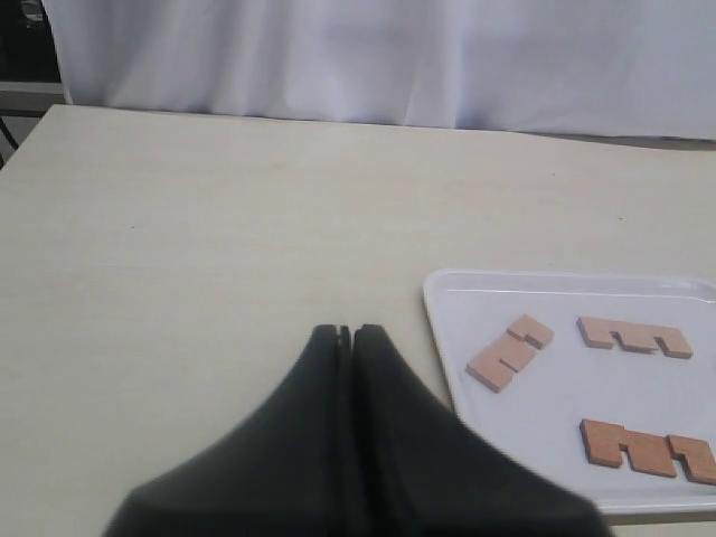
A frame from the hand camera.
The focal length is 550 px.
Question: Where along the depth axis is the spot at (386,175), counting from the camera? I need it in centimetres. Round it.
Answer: 58cm

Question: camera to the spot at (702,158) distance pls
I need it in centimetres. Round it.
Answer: 70cm

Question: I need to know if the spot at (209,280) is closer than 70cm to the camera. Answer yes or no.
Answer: Yes

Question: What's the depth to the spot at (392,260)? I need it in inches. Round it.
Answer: 18in

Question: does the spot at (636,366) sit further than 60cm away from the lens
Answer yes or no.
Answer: No

